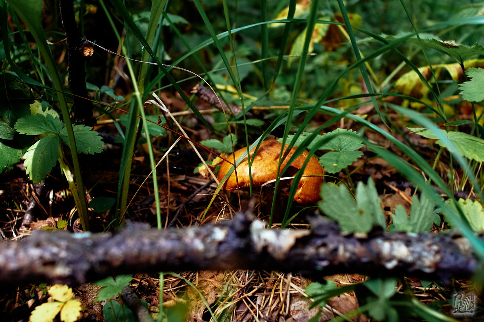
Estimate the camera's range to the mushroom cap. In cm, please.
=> roughly 26.7 centimetres
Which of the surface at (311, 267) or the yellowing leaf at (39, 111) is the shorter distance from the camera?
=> the surface at (311, 267)
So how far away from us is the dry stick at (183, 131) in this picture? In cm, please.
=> roughly 27.7 centimetres
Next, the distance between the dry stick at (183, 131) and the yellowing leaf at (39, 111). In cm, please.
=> roughly 13.3 centimetres
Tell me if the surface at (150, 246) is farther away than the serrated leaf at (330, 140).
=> no
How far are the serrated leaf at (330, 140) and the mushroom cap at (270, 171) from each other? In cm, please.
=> roughly 5.3 centimetres
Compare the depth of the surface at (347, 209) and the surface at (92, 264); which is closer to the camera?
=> the surface at (92, 264)
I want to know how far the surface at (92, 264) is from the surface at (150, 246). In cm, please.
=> roughly 2.8 centimetres
